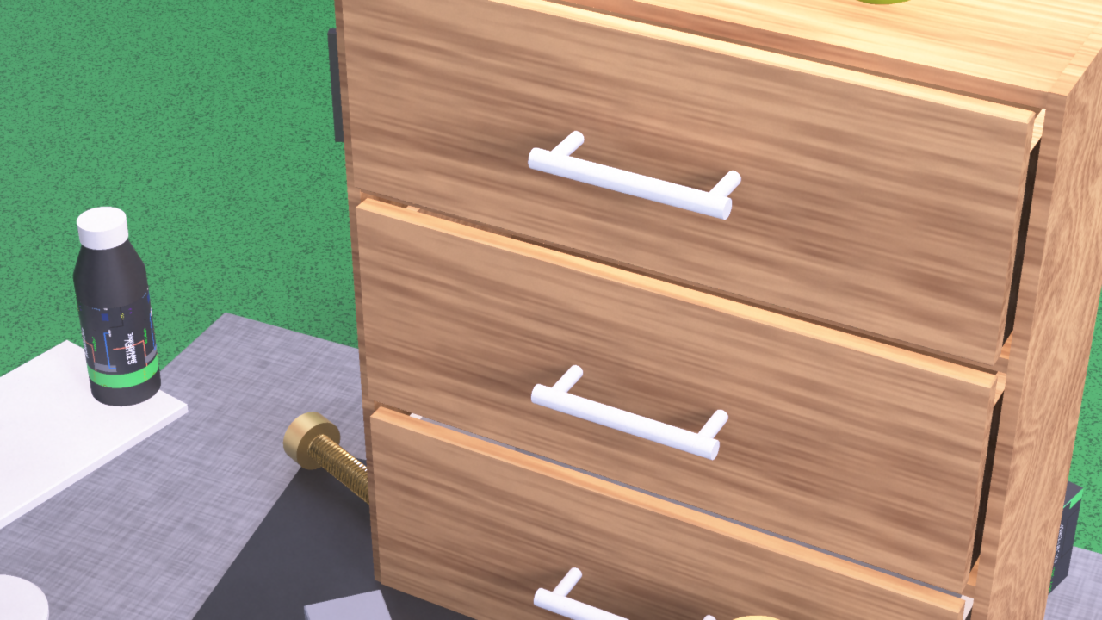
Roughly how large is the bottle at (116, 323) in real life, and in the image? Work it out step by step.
Actual size ≈ 13.3 cm
Opposite edges: (100, 208), (128, 406)
Size in the image = √((128 - 100)² + (406 - 208)²) = 200 px
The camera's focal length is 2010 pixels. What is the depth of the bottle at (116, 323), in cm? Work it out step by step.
Distance from the camera = focal length × actual size / size in the image = 2010 × 13.3 / 200 = 133.7 cm
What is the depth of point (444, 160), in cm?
111.5
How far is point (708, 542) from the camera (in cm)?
116.1
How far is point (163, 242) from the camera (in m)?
2.99
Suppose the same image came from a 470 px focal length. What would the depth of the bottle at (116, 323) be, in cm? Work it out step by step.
Distance from the camera = focal length × actual size / size in the image = 470 × 13.3 / 200 = 31.3 cm
